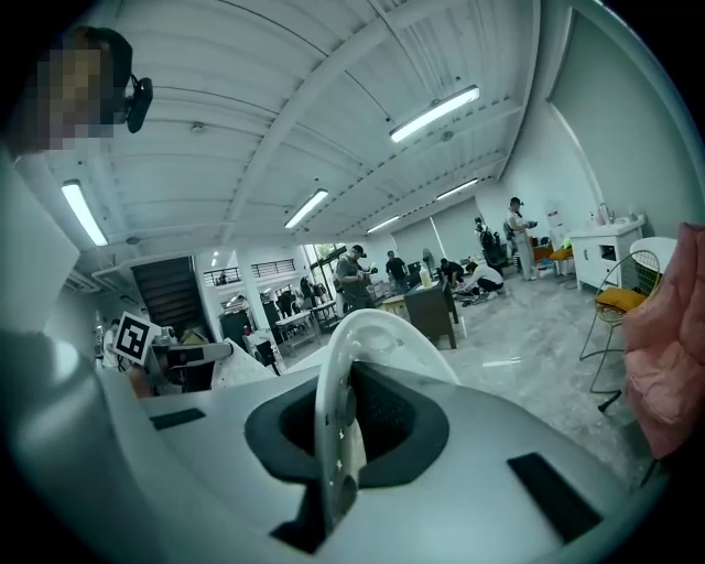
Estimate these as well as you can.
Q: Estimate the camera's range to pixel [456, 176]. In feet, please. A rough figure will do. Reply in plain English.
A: The depth of pixel [456, 176] is 12 feet.
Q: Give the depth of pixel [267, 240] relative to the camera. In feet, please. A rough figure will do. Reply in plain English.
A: The camera depth at pixel [267, 240] is 13 feet.
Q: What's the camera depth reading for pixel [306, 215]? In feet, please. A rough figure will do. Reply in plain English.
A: The camera depth at pixel [306, 215] is 13 feet.
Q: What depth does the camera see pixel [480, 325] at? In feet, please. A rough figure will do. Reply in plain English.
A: The camera sees pixel [480, 325] at a depth of 6 feet.
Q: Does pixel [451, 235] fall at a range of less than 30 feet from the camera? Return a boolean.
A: true
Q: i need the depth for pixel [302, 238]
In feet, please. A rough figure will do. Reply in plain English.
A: The camera's distance to pixel [302, 238] comes out to 15 feet.
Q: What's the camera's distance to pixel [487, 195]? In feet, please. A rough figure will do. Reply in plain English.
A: The camera depth at pixel [487, 195] is 12 feet.
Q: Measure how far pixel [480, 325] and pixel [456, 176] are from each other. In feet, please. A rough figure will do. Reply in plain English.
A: The real-world distance between pixel [480, 325] and pixel [456, 176] is approximately 13 feet.
